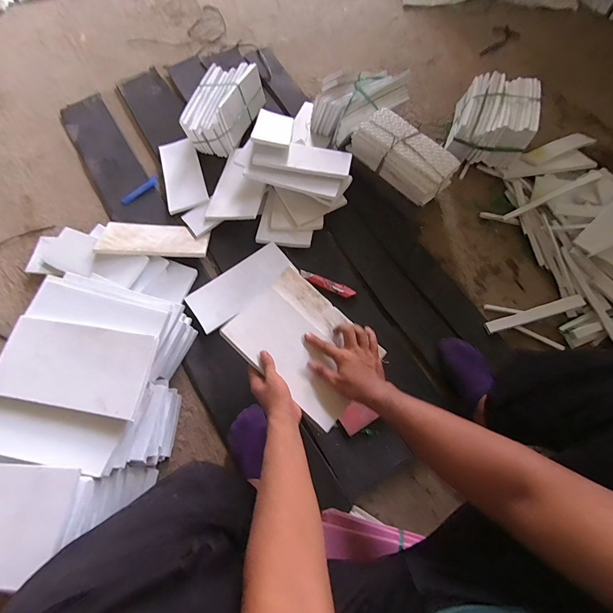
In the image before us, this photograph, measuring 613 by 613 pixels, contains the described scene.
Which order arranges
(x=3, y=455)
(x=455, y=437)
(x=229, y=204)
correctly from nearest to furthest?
(x=455, y=437) < (x=3, y=455) < (x=229, y=204)

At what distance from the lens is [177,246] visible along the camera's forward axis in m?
0.871

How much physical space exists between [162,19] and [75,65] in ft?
1.330

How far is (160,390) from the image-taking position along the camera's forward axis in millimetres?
644

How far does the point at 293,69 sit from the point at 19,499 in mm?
1402

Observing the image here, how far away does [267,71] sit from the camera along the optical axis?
117.6 cm

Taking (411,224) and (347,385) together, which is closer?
(347,385)

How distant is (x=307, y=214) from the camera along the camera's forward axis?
908 millimetres

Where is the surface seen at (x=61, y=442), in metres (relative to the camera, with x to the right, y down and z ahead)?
(-0.401, 0.223, 0.531)

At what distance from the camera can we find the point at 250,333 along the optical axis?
0.618 metres

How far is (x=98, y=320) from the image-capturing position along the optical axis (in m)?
0.577

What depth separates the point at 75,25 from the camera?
1.290m

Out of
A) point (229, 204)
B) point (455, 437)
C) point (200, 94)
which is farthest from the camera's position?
point (200, 94)

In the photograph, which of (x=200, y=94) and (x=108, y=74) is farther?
(x=108, y=74)

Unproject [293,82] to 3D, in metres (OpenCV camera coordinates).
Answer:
(-0.048, -0.803, 1.164)

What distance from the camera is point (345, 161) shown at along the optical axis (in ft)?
2.933

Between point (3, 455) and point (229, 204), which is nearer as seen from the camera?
point (3, 455)

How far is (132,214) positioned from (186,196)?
16.8 centimetres

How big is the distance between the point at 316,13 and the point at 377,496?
171.5 centimetres

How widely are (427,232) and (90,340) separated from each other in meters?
0.853

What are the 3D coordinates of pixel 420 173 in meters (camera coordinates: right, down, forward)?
(0.301, -0.352, 0.859)

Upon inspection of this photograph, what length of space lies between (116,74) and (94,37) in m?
0.258

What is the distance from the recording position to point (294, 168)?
86.6cm
